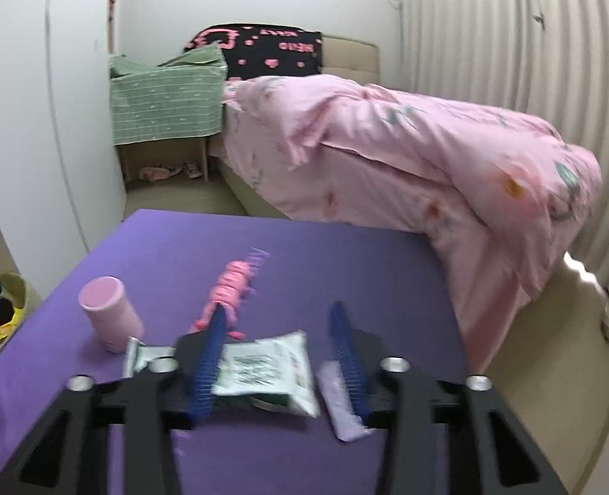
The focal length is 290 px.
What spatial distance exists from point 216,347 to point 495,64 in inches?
98.54

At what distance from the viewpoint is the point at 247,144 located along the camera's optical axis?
124.0 cm

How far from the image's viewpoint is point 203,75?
1.44 metres

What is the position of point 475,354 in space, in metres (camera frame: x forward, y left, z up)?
(0.490, -0.352, -0.218)

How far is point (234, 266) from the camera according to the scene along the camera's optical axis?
1.123 ft

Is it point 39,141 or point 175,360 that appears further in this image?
point 39,141

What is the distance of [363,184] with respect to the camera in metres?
0.58

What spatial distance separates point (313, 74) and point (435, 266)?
203.5 centimetres

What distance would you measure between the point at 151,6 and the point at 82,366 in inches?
89.37

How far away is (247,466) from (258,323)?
15.5 centimetres

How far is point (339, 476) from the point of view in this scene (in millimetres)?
173

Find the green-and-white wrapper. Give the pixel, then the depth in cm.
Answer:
(273, 369), 22.6 cm

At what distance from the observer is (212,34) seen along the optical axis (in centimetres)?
155.6

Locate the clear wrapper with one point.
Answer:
(341, 401)

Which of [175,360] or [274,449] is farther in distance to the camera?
[274,449]

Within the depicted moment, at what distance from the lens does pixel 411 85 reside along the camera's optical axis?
2.34 meters

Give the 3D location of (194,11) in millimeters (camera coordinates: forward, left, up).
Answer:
(1459, 747, 1707)

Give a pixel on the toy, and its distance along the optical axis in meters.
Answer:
(231,289), 0.313 meters

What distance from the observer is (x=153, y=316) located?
0.30 m

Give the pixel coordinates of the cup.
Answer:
[111, 312]

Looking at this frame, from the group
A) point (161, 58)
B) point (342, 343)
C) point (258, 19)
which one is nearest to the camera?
point (342, 343)
